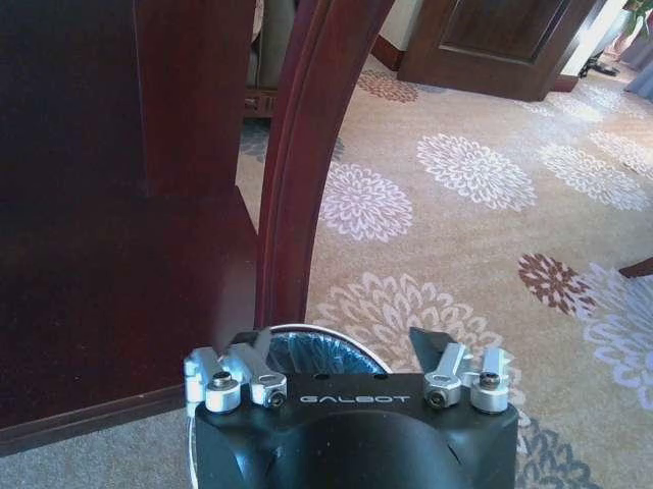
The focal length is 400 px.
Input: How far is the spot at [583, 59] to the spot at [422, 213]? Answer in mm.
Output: 1932 mm
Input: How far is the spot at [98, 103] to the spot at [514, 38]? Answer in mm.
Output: 1848 mm
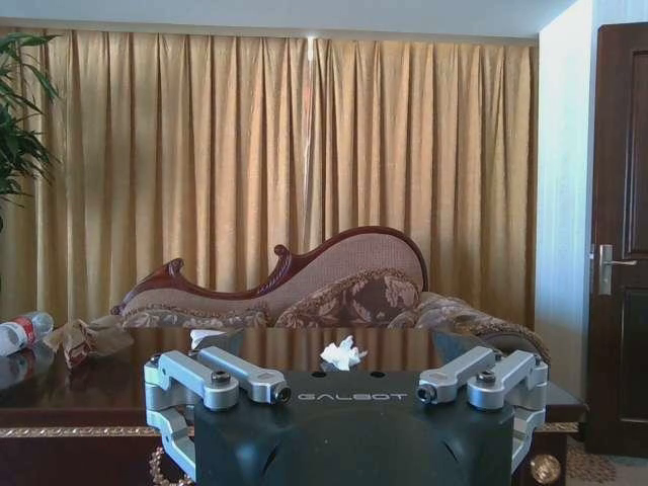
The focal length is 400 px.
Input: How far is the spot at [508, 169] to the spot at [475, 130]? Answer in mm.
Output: 369 mm
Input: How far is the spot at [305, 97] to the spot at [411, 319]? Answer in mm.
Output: 1720 mm
